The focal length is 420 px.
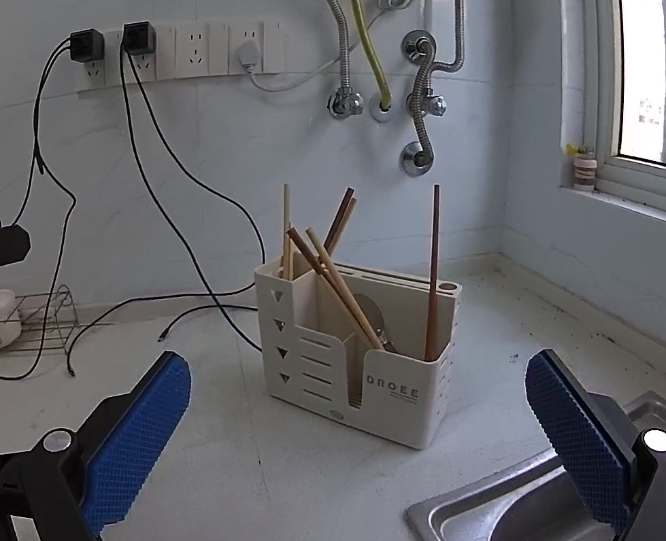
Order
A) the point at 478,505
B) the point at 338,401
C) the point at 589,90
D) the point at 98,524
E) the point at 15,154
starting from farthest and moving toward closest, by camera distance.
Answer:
the point at 589,90
the point at 15,154
the point at 338,401
the point at 478,505
the point at 98,524

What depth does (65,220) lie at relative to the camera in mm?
597

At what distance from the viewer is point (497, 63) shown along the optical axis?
0.698m

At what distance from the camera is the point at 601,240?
581 millimetres

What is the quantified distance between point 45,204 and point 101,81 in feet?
0.734

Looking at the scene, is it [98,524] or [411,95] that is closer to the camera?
[98,524]

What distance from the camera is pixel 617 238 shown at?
546 millimetres

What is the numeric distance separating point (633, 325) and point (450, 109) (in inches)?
19.73

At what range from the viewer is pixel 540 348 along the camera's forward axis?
22.37 inches

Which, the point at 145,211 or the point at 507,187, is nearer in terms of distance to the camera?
the point at 145,211

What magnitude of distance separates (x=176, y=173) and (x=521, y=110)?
0.646 meters

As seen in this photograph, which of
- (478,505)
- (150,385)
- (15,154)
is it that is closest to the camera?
(150,385)

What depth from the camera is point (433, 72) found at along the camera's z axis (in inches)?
26.57

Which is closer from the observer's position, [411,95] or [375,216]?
[411,95]

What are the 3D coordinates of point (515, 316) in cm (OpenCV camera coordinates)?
(31.0, 8.2, 66.5)

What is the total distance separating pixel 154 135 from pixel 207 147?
91 millimetres

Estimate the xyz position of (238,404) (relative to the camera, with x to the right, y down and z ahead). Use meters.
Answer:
(-0.116, 0.165, 0.485)

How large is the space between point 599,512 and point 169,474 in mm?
412

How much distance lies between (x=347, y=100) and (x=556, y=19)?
1.355 feet

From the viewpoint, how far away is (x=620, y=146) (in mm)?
594

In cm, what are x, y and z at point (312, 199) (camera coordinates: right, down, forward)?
(-3.5, -12.1, 70.5)

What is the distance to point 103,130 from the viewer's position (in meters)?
0.565

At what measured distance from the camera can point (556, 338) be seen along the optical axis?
586 millimetres
